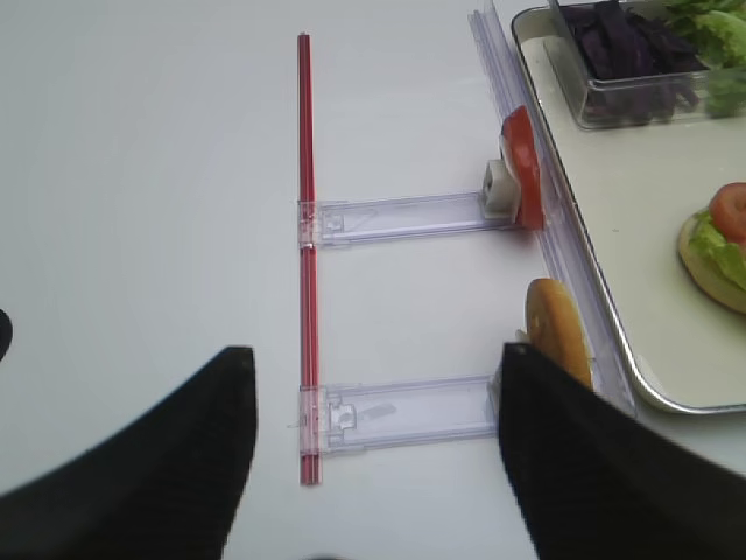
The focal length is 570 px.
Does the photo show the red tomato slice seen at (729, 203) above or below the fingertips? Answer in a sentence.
The red tomato slice seen at (729, 203) appears above the fingertips in the photo.
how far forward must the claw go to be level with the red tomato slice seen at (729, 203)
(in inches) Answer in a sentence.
The along-axis distance from the fingertips to the red tomato slice seen at (729, 203) works out to 9.6 in.
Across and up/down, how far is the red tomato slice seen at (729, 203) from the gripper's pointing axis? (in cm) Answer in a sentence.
The alignment correction needed for the red tomato slice seen at (729, 203) in gripper coordinates is 22.5 cm right and 3.4 cm down.
